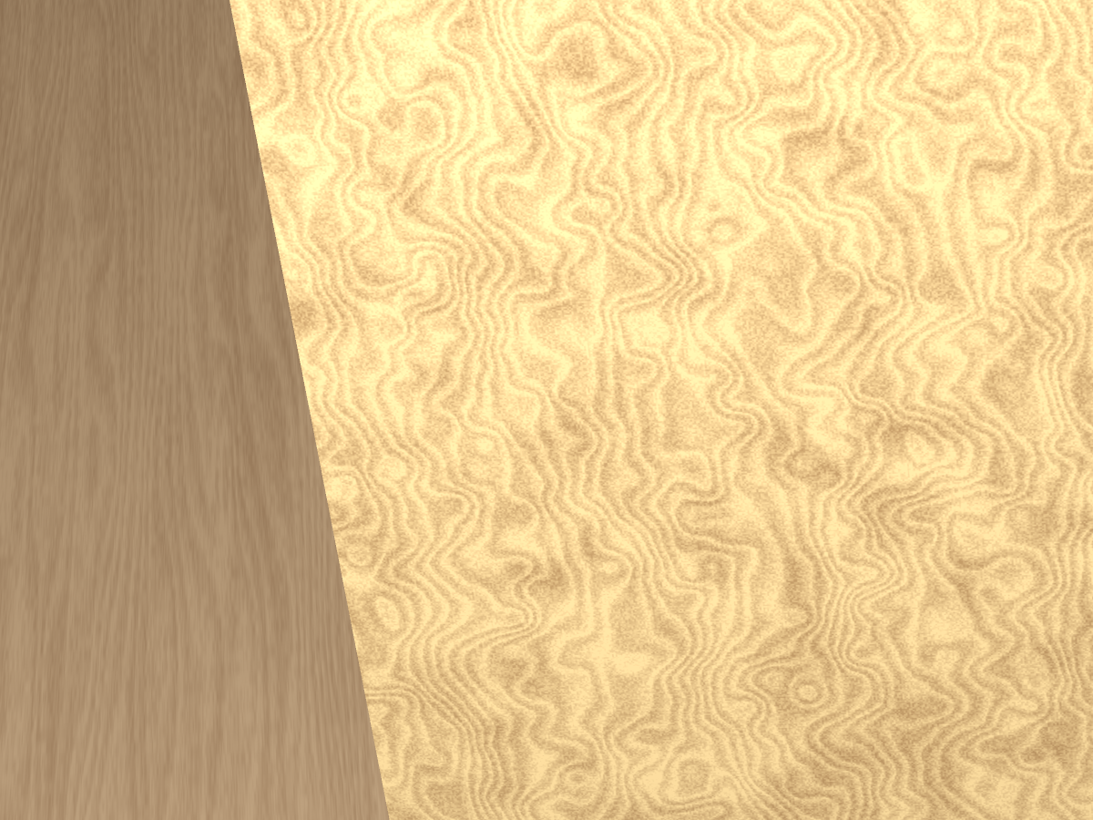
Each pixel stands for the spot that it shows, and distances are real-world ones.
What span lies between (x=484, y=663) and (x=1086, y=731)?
0.398 feet

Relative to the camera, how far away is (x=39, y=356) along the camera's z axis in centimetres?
133.6

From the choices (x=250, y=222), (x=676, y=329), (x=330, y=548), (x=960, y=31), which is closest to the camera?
(x=960, y=31)

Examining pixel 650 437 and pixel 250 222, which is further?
pixel 250 222

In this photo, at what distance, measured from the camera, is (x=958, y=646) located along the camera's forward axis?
0.682m

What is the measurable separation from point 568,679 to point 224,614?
50.6cm

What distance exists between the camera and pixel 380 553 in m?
0.683

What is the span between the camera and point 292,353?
131.6 centimetres

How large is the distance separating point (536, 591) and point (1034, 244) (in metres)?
0.126

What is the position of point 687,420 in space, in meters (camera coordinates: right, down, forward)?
(0.027, 0.002, 0.657)

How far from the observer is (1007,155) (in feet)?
2.020

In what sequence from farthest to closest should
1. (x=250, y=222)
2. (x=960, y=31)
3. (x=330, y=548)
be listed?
1. (x=250, y=222)
2. (x=330, y=548)
3. (x=960, y=31)

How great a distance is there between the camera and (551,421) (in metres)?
0.660

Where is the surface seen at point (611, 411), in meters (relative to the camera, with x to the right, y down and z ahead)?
(0.012, 0.000, 0.657)

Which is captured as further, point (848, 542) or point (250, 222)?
point (250, 222)

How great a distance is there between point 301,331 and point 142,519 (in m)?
0.597

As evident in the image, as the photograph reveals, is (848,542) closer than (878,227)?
No

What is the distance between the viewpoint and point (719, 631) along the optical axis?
0.686 meters

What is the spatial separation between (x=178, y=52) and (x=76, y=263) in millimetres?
169

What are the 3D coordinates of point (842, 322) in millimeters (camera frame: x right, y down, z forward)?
(55, -16, 640)

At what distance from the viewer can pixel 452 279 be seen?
2.111 feet

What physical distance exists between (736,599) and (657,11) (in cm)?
13.2

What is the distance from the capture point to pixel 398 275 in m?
0.644
